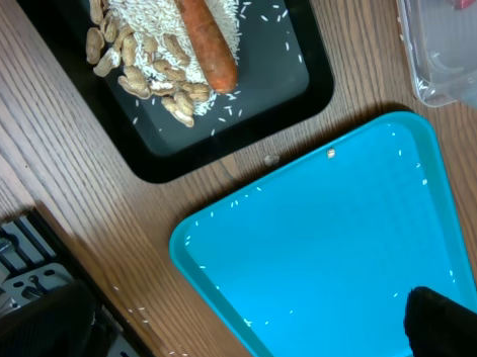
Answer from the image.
Prompt: Is the black tray seen at <286, 85> inside 60 cm of the manipulator's finger tips?
A: Yes B: No
Response: A

Prompt: Is the teal tray seen at <304, 256> inside 70 cm of the manipulator's finger tips?
A: Yes B: No
Response: A

Prompt: Is the carrot inside 10 cm of the manipulator's finger tips?
A: No B: Yes
Response: A

